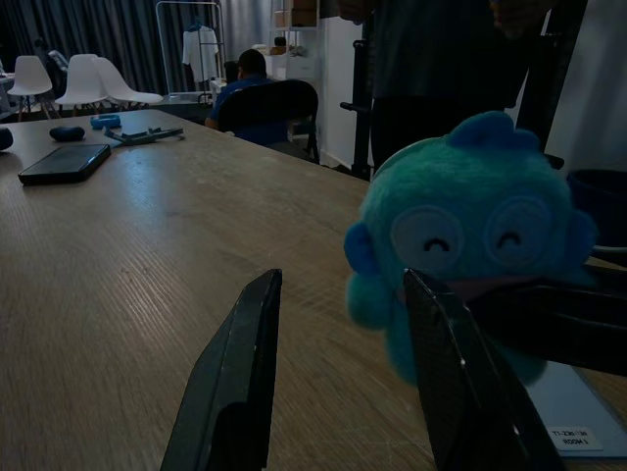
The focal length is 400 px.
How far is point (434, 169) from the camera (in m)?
0.14
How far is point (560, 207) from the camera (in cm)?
13.0
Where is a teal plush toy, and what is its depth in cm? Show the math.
Pixel: (468, 208)
Edge pixels: (347, 300), (562, 179)
Size in pixels = sqrt((562 - 347)^2 + (300 - 179)^2) = 247 px
Real size: about 8.5 cm
Depth = focal length * real size / size in pixels = 400 * 8.5 / 247 = 13.8 cm
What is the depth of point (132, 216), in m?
0.42
